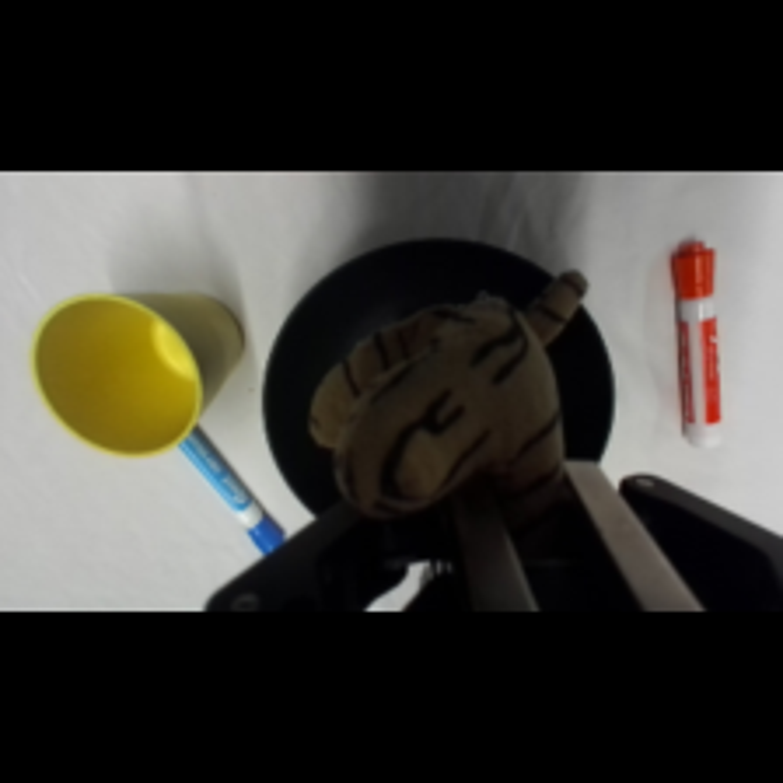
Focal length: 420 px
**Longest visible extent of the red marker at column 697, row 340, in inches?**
4.9 inches

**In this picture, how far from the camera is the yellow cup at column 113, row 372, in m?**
0.236 meters

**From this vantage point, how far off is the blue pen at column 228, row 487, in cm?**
28.7 centimeters

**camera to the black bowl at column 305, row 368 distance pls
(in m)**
0.233 meters

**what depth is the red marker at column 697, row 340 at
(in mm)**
243 millimeters

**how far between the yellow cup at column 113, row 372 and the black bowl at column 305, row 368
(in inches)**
4.3 inches

